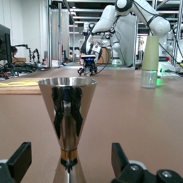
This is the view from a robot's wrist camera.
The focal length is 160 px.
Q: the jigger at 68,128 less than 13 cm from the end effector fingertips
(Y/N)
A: Y
